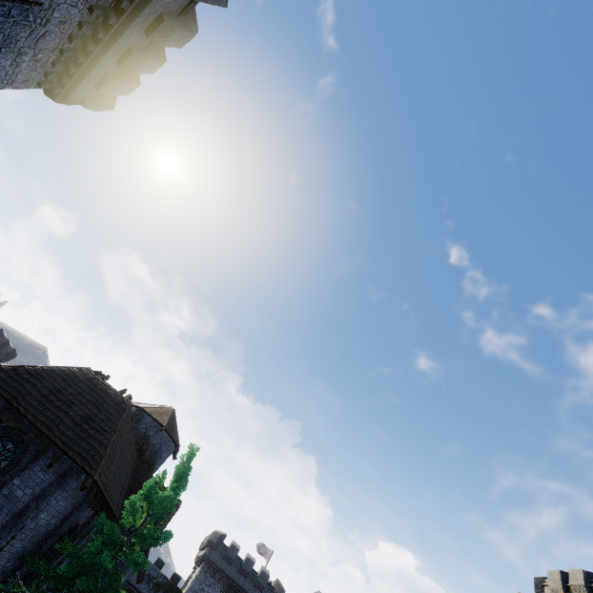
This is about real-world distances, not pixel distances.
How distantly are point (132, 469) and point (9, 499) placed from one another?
12024 mm

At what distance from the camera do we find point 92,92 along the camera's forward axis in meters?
16.7

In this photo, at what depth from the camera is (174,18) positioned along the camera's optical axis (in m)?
12.8

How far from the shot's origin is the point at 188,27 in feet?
43.5

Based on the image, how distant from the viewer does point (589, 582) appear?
2595 cm

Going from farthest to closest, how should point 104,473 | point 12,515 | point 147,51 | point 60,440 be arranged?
point 147,51 > point 104,473 > point 60,440 > point 12,515

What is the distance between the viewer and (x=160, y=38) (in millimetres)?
13242

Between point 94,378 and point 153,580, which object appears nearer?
point 94,378

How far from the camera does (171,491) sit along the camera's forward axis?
48.5ft

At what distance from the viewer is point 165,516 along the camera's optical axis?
48.3 feet

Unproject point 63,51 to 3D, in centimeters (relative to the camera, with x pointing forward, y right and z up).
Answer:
(1303, -973, 1022)

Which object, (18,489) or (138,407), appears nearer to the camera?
(18,489)

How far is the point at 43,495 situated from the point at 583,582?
135 feet

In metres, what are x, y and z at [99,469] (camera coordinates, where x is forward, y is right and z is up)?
(11.93, -7.65, -6.78)

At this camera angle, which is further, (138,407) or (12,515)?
(138,407)

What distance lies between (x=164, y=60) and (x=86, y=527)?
24.2 metres

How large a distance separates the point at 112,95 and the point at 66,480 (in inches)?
731

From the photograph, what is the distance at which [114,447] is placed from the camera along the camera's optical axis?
46.3 ft

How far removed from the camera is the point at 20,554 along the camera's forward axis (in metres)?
11.5

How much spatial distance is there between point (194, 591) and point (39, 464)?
129 feet

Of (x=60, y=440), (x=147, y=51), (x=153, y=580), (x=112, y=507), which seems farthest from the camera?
(x=153, y=580)

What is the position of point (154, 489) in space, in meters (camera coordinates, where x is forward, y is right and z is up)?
(14.24, -6.57, -9.05)

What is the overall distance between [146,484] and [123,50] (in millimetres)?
20093
